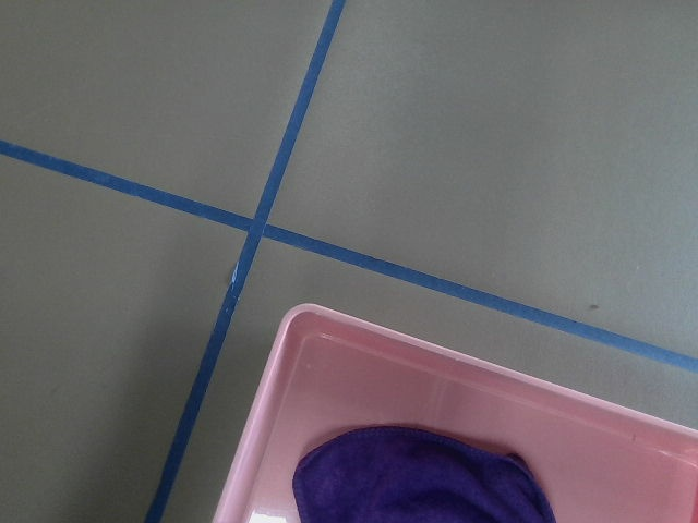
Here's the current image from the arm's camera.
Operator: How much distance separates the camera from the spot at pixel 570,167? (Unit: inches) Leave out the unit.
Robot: 15.8
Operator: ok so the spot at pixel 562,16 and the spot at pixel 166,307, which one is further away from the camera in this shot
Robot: spot at pixel 562,16
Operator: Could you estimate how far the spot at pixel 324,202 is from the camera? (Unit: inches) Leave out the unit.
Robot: 15.1
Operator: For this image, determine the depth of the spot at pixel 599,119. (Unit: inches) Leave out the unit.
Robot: 16.2
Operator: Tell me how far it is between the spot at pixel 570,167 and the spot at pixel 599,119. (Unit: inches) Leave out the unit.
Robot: 2.0
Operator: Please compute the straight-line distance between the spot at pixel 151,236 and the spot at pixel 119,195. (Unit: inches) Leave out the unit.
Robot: 1.6
